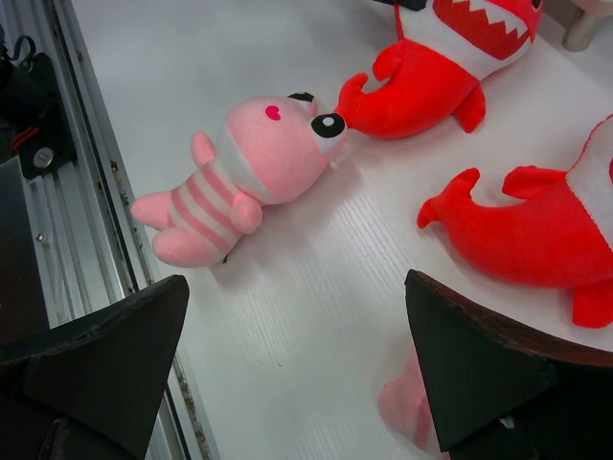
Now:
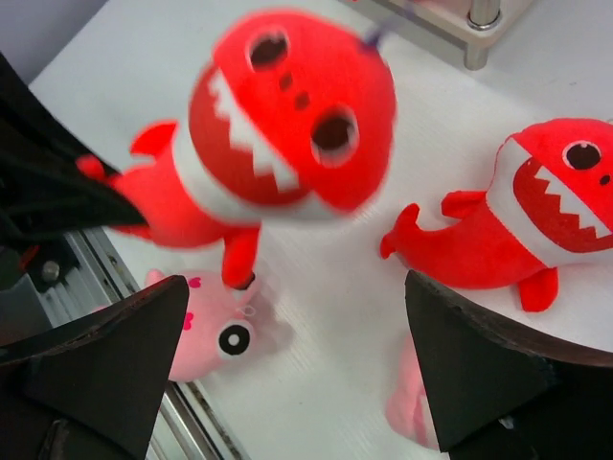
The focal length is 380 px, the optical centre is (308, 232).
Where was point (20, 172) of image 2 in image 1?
out of view
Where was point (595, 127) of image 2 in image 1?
out of view
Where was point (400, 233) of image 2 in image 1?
[449, 200]
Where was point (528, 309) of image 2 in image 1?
[580, 322]
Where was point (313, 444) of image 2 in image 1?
[283, 417]
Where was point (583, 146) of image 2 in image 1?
out of view
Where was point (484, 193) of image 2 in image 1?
[564, 172]
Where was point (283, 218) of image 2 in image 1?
moved
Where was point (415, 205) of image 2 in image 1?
[475, 170]
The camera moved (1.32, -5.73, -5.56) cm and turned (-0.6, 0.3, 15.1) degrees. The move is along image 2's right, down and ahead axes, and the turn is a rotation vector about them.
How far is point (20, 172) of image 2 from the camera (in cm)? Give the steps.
In image 1: out of view, so can't triangulate
Estimated depth ≈ 21.6 cm
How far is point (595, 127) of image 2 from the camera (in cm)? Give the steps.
In image 1: out of view, so can't triangulate
Estimated depth ≈ 28.1 cm
